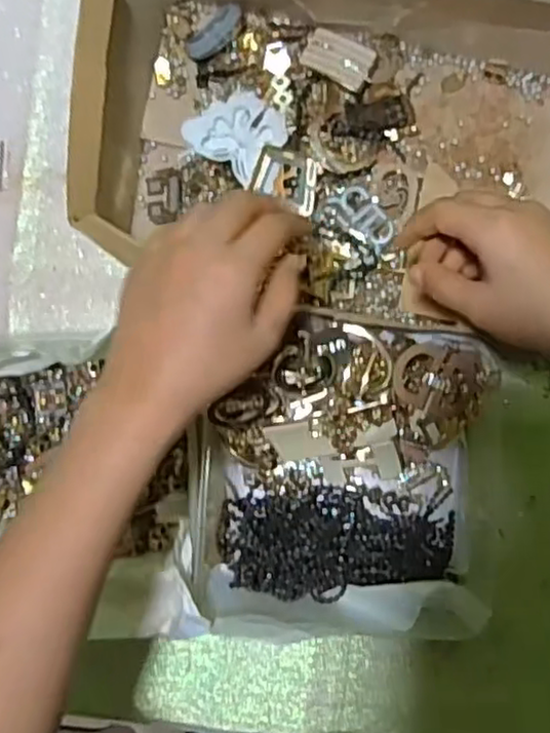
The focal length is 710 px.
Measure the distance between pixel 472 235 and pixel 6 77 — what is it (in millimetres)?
394

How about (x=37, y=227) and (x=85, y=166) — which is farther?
(x=37, y=227)

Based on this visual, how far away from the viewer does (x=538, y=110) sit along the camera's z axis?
0.516m

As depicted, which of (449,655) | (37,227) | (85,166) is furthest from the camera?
(37,227)

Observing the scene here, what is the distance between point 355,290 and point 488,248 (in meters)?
0.189

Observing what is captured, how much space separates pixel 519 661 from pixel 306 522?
19.0 cm

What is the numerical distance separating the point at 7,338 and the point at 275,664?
31.1 centimetres

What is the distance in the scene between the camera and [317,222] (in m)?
0.510

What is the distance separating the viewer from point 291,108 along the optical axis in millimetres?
517

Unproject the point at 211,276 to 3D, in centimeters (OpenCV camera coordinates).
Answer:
(-2.9, -4.2, 34.1)

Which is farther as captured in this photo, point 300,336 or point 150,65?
point 150,65

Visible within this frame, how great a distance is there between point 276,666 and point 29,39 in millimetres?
500

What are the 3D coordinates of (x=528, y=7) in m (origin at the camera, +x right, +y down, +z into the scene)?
(0.156, -0.219, 0.438)

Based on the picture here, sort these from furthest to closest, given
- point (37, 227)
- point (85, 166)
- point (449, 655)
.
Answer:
point (37, 227) > point (449, 655) > point (85, 166)

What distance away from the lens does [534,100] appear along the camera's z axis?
51.8cm

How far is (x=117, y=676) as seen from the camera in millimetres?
508

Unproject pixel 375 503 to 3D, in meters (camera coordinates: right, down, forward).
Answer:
(0.074, 0.102, 0.512)

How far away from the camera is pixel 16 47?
56.0 centimetres

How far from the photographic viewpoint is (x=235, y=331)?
347 millimetres

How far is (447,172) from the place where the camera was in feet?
1.676

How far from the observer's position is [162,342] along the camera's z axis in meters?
0.336

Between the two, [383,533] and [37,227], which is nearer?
[383,533]

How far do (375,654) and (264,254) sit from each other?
0.323m
